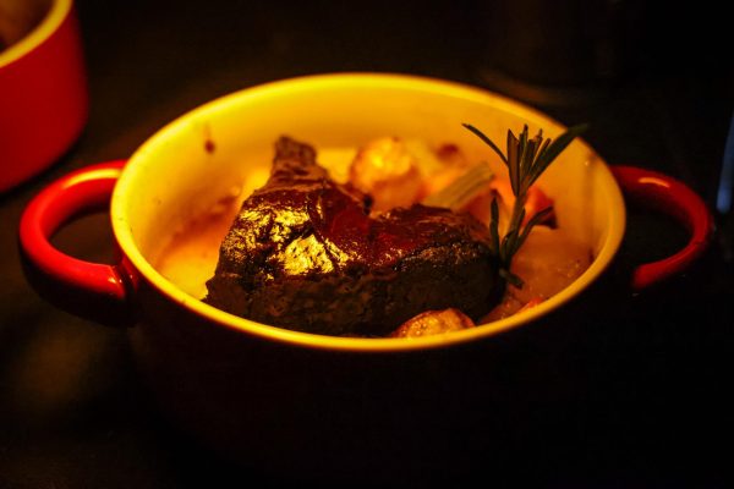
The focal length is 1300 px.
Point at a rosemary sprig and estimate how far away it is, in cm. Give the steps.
Position in the image: (521, 181)
Opposite edges: (500, 275), (540, 130)
Size in pixels = √((540 − 500)² + (275 − 130)²) = 150 px
Physical size ≈ 4.6 cm
Distance from the camera = focal length × physical size ÷ size in pixels = 1300 × 4.6 ÷ 150 = 39.9 cm
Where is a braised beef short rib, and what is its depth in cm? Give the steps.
Position in the image: (346, 257)
Opposite edges: (222, 245), (496, 274)
Size in pixels = √((496 − 222)² + (274 − 245)²) = 276 px
Physical size ≈ 8.0 cm
Distance from the camera = focal length × physical size ÷ size in pixels = 1300 × 8.0 ÷ 276 = 37.7 cm
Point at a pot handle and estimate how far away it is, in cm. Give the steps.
Position in the image: (66, 269)
Opposite edges: (61, 177), (88, 318)
Size in pixels = √((88 − 61)² + (318 − 177)²) = 144 px
Physical size ≈ 4.2 cm
Distance from the camera = focal length × physical size ÷ size in pixels = 1300 × 4.2 ÷ 144 = 37.9 cm
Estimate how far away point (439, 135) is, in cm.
47.2
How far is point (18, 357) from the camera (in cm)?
43.7
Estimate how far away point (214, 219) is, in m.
0.46
